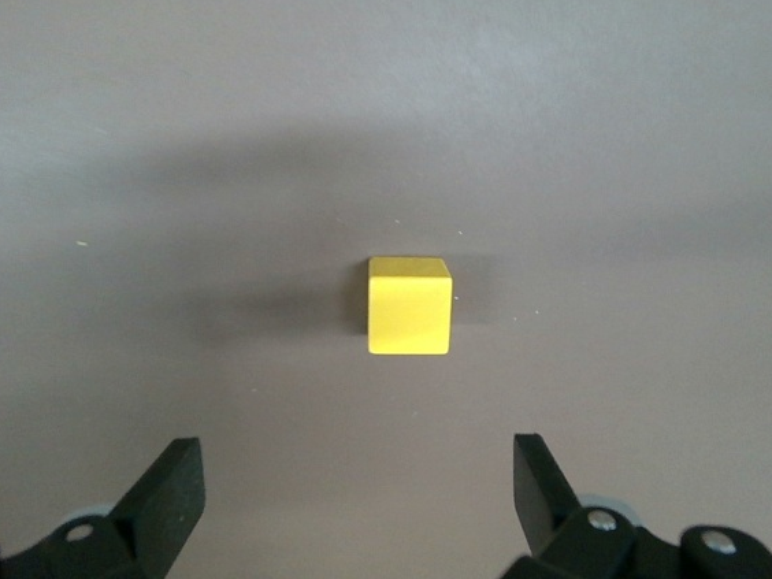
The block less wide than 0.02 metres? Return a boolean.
False
